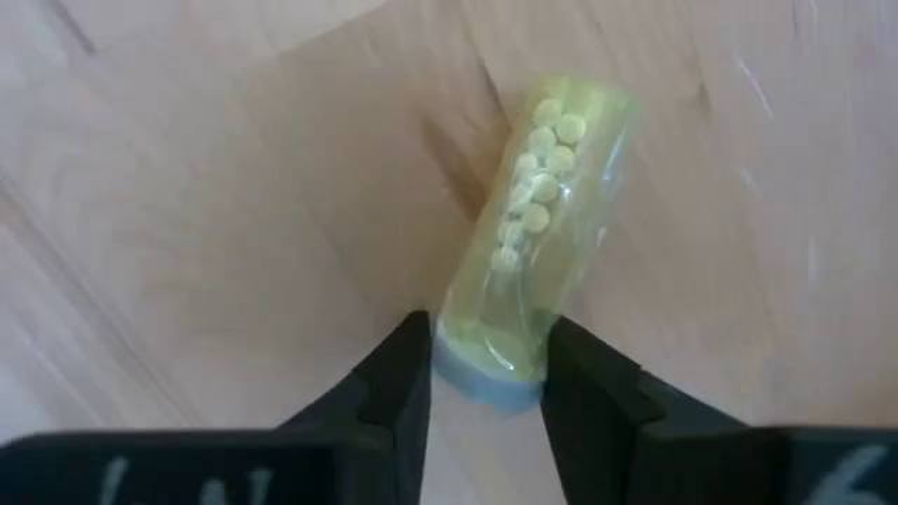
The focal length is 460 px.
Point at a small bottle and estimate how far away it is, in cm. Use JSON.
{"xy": [540, 240], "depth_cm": 9.7}
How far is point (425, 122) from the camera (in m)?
0.096
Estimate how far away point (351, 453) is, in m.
0.037
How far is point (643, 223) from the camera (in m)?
0.110
